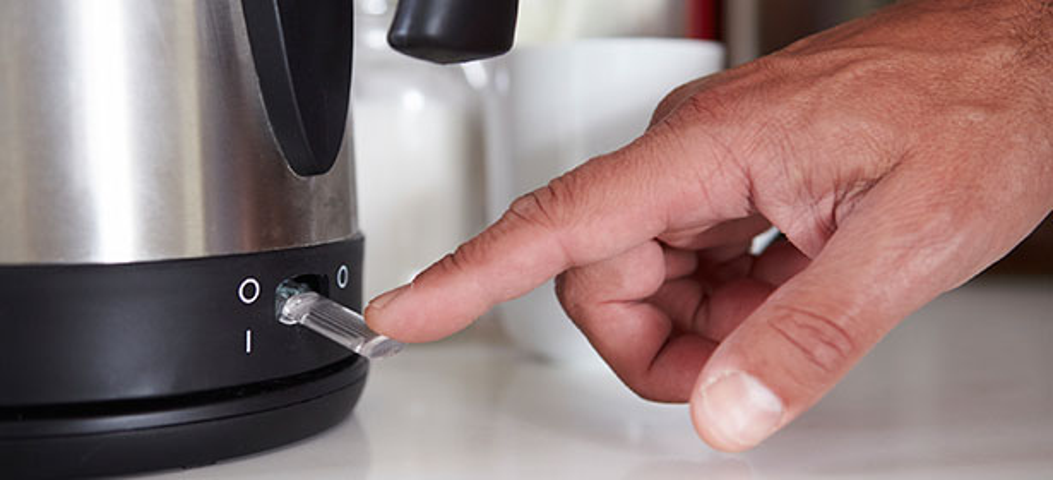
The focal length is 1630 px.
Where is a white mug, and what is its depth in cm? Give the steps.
Position in the image: (569, 134)
Endpoints: (507, 333), (610, 38)
Size in the image = √((610 − 507)² + (333 − 38)²) = 312 px
Real size ≈ 9.9 cm
Distance from the camera = focal length × real size ÷ size in the image = 1630 × 9.9 ÷ 312 = 51.7 cm
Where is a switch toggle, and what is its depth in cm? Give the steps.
Position in the image: (333, 321)
Endpoints: (278, 294), (398, 352)
Size in the image = √((398 − 278)² + (352 − 294)²) = 133 px
Real size ≈ 3.1 cm
Distance from the camera = focal length × real size ÷ size in the image = 1630 × 3.1 ÷ 133 = 38.0 cm
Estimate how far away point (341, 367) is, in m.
0.413
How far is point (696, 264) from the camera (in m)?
0.486
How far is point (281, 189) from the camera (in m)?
0.386
